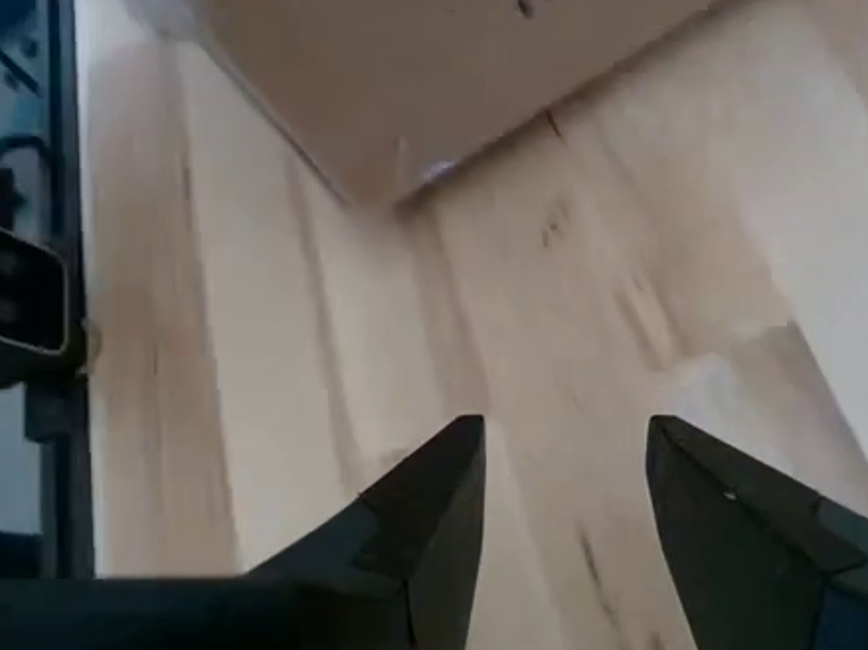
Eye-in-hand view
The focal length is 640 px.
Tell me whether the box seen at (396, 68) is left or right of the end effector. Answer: left
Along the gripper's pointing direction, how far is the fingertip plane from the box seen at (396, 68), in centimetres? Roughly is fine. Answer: 10
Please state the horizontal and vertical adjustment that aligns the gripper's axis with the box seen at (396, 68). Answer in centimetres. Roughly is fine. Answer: left 4 and up 6
